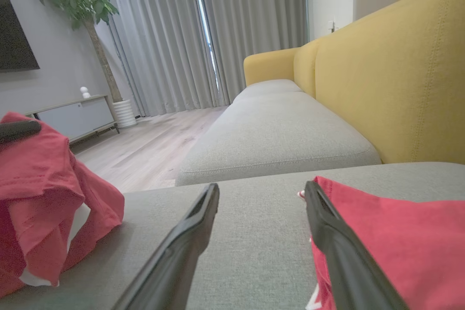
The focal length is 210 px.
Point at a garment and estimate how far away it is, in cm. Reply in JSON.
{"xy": [39, 183], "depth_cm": 16.3}
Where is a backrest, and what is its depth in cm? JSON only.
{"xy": [424, 80], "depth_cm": 41.6}
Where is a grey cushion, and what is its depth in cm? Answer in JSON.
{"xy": [255, 274], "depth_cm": 19.7}
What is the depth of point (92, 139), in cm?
263.0
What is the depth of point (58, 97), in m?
2.273
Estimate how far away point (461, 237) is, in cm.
17.4
